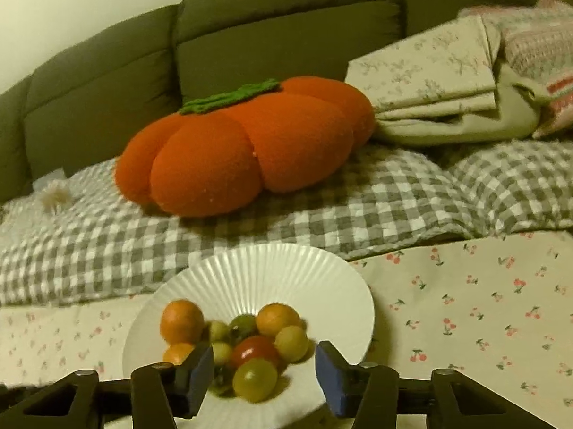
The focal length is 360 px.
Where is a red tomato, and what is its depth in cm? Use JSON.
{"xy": [258, 347], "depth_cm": 25.6}
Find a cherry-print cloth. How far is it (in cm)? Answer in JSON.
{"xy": [520, 313], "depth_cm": 24.2}
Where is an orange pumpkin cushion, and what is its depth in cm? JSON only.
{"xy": [194, 165], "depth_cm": 35.1}
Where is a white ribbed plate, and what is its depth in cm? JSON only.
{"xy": [239, 281], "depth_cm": 34.6}
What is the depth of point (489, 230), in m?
0.329
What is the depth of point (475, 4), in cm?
56.9
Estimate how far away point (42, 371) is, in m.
0.339
